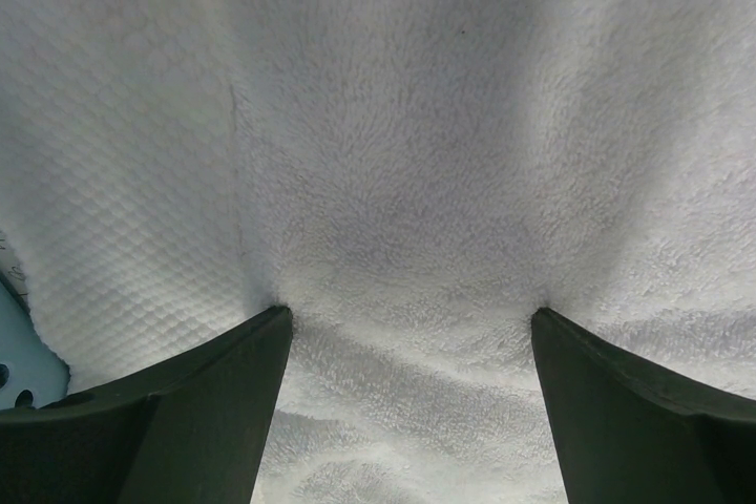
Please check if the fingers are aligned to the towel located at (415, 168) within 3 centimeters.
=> Nope
